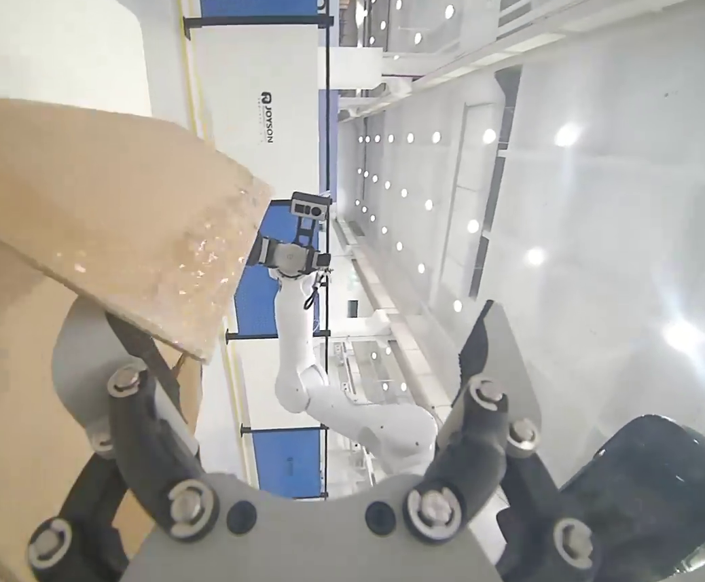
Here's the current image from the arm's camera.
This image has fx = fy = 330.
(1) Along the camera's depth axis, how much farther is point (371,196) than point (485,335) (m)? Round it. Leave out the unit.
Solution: 7.8
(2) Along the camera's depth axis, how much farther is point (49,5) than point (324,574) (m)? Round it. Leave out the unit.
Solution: 0.2
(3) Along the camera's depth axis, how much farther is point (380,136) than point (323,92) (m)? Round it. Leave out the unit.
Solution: 4.7
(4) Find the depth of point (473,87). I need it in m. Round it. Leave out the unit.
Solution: 5.3
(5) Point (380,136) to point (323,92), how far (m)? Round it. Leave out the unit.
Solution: 5.2
